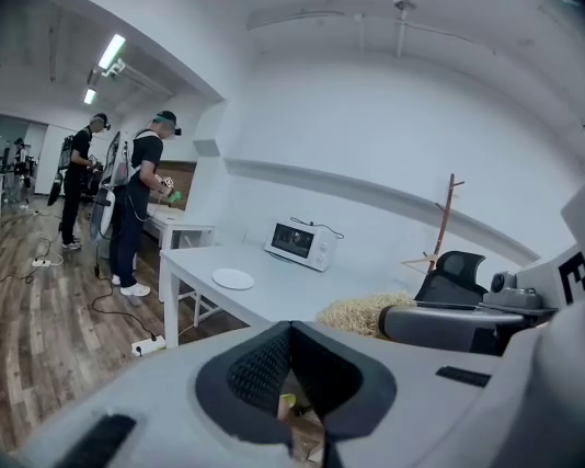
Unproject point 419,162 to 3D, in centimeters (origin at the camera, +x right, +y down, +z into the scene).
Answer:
(100.7, -57.6, 108.6)

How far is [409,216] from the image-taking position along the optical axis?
1.22m

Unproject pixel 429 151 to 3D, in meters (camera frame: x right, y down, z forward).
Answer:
(1.119, -0.680, 1.054)

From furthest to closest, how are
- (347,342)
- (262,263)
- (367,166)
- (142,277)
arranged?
(142,277), (367,166), (262,263), (347,342)

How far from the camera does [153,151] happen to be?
94.5 cm

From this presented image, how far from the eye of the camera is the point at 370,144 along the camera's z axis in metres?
1.21

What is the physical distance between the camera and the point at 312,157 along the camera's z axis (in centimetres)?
136.1

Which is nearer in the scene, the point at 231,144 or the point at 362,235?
the point at 362,235

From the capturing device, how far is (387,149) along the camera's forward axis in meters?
1.17

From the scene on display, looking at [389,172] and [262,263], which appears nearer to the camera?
[262,263]

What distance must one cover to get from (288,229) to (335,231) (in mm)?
532

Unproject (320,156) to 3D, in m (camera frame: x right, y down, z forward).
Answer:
(0.240, -0.668, 1.339)

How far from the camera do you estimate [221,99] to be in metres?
1.47

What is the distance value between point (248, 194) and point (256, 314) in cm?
150.6

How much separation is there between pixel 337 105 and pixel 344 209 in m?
0.98

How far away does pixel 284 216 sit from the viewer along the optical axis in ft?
5.15

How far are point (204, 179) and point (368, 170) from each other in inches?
67.53

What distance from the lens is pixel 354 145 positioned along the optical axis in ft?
4.10

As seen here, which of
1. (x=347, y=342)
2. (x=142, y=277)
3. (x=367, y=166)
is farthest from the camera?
(x=142, y=277)

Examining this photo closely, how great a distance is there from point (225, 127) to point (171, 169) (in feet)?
4.65

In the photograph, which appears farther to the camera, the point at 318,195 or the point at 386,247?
the point at 318,195

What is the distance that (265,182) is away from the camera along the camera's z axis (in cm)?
165.7

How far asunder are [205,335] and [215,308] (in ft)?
0.97
